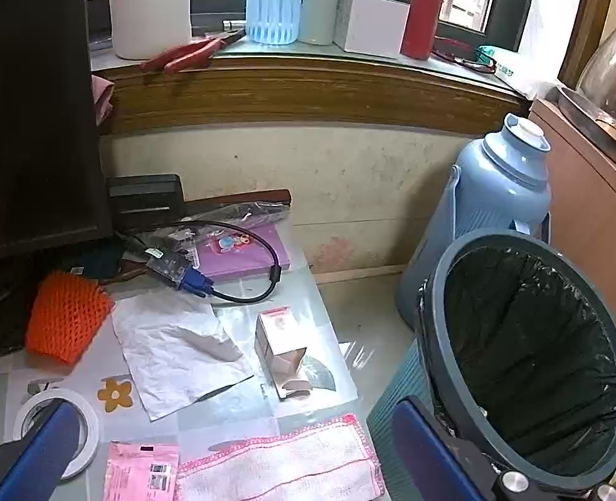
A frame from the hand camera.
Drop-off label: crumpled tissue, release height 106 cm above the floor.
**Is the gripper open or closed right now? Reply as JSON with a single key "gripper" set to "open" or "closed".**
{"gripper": "open"}

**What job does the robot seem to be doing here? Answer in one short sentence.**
It seems to be clearing litter off a cluttered desk and into the trash.

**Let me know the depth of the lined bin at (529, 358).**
43.4 centimetres

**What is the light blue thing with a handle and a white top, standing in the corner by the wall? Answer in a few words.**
A thermos flask

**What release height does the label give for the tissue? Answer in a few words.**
106 cm

